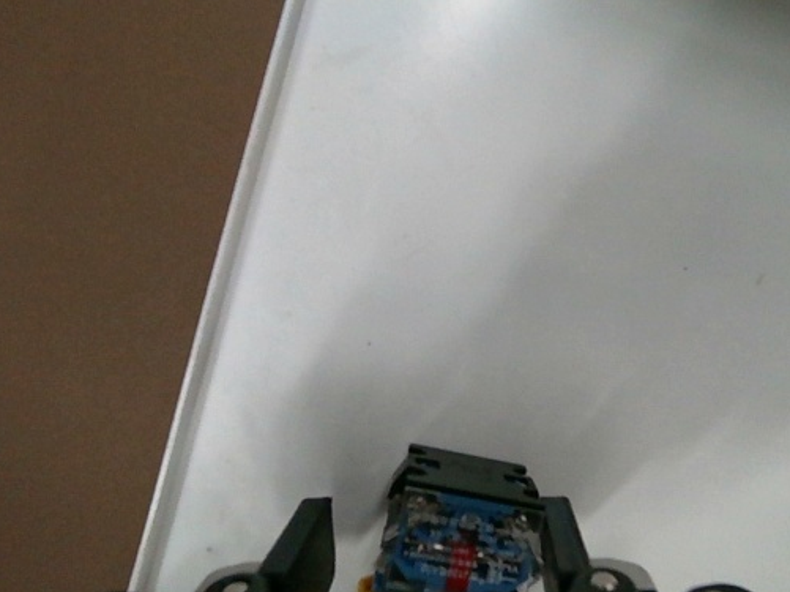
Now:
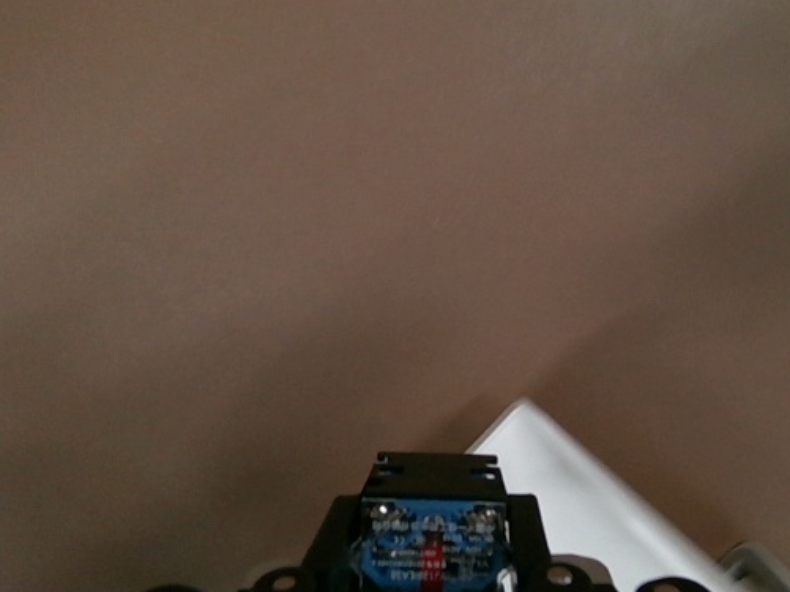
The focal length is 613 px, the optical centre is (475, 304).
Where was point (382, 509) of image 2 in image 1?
moved
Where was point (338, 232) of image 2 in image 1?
out of view
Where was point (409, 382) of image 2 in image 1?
[253, 42]
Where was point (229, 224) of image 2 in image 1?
out of view
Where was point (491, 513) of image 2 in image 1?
moved
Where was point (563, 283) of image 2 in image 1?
out of view
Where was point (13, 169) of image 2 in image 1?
out of view
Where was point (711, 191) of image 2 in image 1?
out of view
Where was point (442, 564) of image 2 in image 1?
moved
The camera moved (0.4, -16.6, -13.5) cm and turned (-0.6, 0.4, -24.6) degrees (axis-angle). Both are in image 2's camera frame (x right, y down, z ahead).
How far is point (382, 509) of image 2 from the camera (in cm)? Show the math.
Match in image 1: it moved, so can't triangulate
Depth by eye ≈ 13.7 cm
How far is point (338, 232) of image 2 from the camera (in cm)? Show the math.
Match in image 1: out of view, so can't triangulate
Depth by eye ≈ 33.4 cm
